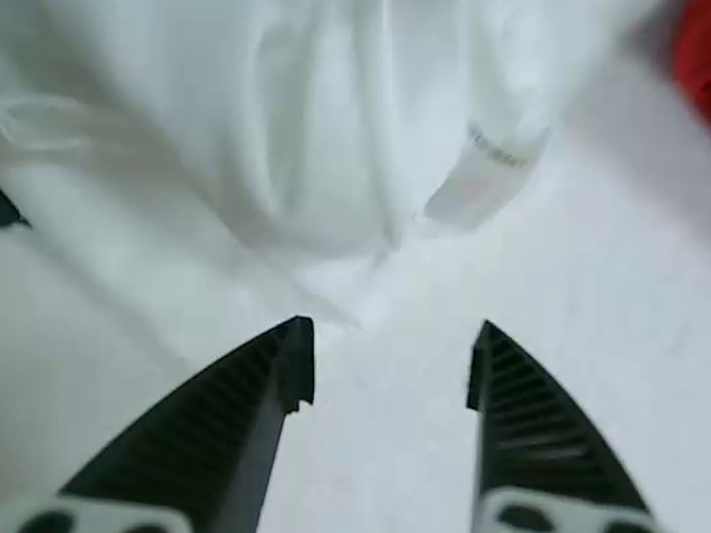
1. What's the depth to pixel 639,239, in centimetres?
20
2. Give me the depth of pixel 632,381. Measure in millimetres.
213
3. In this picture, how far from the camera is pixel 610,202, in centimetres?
20
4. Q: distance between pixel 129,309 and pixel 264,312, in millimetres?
43
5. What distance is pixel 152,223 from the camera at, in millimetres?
189
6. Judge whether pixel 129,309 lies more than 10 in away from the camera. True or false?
False.
